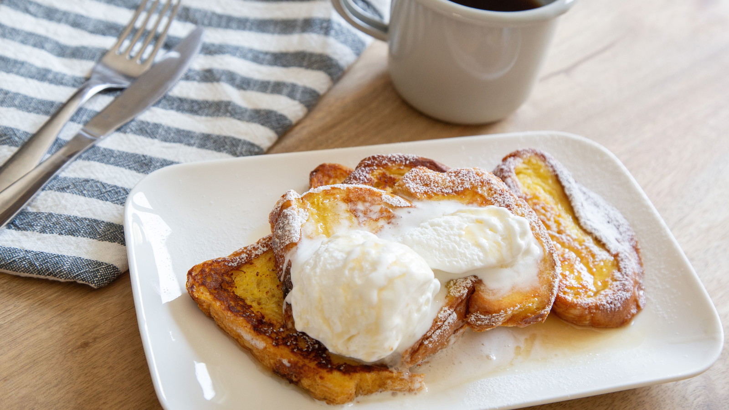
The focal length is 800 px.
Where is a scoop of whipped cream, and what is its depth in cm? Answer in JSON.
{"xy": [364, 295], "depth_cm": 29.7}
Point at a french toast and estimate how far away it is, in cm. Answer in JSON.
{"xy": [382, 212], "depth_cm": 34.0}
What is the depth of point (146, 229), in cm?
35.2
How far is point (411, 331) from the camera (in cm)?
31.1
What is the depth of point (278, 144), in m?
0.440
